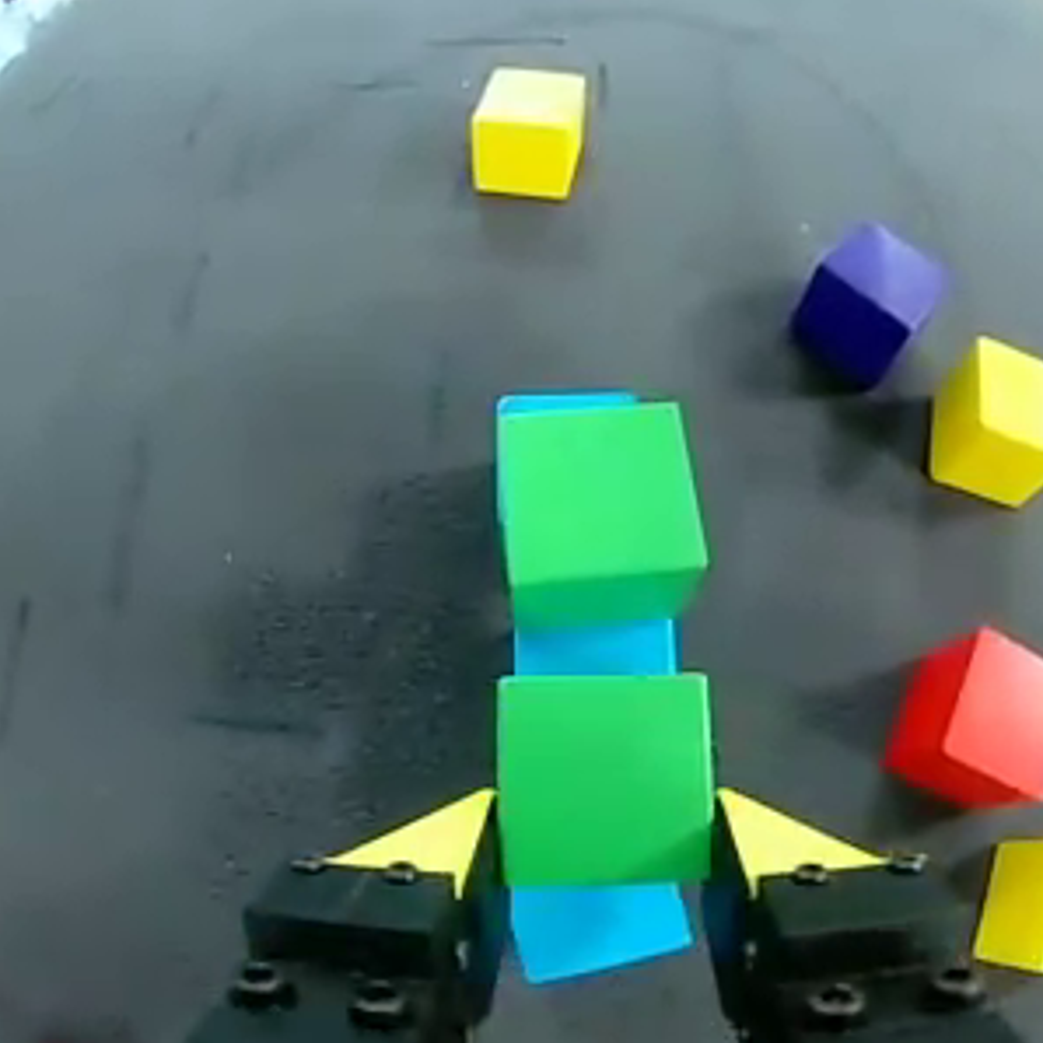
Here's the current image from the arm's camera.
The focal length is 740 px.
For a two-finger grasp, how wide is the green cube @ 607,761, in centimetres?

around 3.0 centimetres

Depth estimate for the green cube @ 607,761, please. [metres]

around 0.099 metres

